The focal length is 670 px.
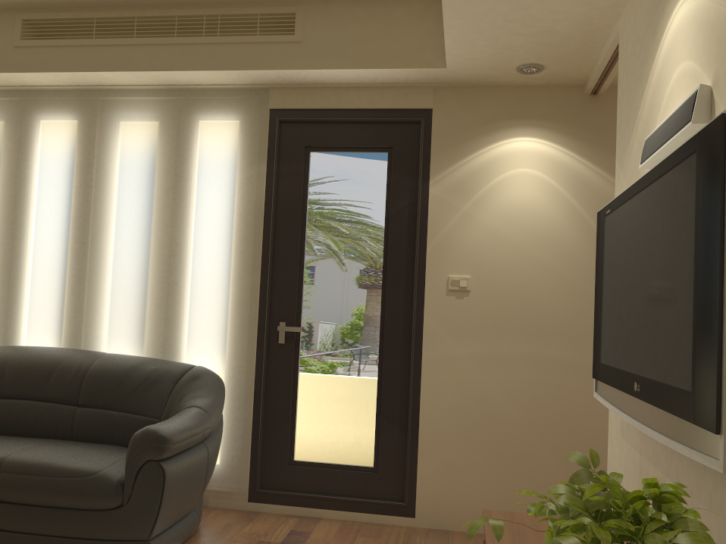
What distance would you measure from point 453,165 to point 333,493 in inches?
81.9

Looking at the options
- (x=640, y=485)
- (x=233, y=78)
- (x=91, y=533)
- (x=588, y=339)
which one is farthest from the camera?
(x=233, y=78)

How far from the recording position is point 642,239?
6.69 feet

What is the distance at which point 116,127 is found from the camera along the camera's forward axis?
14.2 ft

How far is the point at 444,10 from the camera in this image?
304cm

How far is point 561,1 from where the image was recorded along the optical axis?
2.91 meters

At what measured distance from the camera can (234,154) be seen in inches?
165

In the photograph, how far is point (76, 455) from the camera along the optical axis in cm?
327

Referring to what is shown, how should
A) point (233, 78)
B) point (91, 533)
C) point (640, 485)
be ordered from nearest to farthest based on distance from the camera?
1. point (640, 485)
2. point (91, 533)
3. point (233, 78)

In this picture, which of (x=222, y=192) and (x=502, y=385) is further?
(x=222, y=192)

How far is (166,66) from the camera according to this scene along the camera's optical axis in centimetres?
399

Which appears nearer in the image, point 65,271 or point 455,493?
point 455,493

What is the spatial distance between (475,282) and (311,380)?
116 centimetres

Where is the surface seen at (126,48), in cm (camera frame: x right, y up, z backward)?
(-142, 135, -404)

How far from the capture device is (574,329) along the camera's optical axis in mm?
3833

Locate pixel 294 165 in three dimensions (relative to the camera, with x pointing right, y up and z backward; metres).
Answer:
(-0.43, 0.66, -4.17)

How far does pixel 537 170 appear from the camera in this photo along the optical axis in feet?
12.9

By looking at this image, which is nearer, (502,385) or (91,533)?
(91,533)

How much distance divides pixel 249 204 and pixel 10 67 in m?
1.70

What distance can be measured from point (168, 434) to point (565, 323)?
223cm

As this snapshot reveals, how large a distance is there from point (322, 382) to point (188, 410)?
0.87 m

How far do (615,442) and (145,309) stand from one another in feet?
9.31

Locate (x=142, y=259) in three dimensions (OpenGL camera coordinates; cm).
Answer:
(-140, 8, -423)
